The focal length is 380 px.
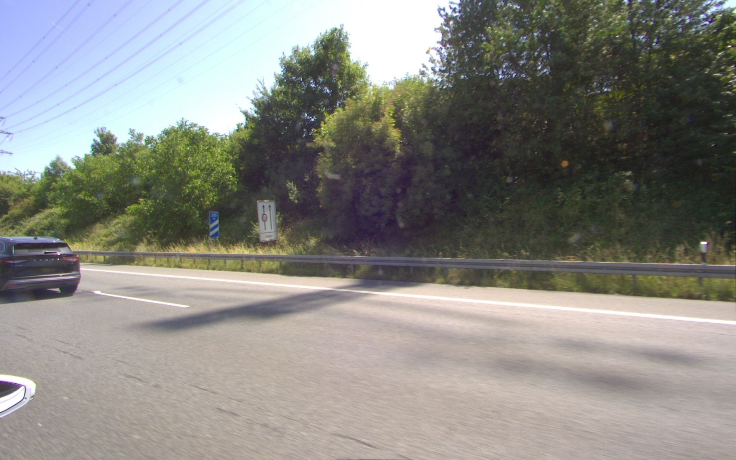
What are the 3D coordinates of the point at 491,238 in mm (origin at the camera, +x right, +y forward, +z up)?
(5238, 16038, -66)

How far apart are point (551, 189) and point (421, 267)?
784cm

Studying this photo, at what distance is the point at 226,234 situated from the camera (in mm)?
24785

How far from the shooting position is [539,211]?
1594 centimetres

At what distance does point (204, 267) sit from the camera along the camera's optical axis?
19.7 m

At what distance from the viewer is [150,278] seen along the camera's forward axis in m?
14.6

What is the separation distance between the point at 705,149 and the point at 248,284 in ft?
55.9

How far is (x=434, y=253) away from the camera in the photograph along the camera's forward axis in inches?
663

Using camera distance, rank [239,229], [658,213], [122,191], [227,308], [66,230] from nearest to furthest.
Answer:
[227,308] → [658,213] → [239,229] → [122,191] → [66,230]

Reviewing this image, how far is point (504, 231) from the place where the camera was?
16552 millimetres

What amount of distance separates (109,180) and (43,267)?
35.0 m

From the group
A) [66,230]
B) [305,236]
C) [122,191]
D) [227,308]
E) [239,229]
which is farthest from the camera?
[66,230]

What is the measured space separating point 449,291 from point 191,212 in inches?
909

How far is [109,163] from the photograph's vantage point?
4162 cm

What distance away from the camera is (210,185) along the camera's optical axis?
87.8 feet

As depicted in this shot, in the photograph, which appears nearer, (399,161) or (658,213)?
(658,213)

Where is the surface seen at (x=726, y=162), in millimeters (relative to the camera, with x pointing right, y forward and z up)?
(11944, 12537, 2379)

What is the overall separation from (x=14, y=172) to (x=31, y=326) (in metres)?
96.5

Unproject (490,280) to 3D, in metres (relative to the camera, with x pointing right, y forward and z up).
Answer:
(3.86, 11.96, -1.31)

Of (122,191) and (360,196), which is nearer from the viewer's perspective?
(360,196)

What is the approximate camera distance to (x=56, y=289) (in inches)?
456

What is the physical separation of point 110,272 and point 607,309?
65.0 ft
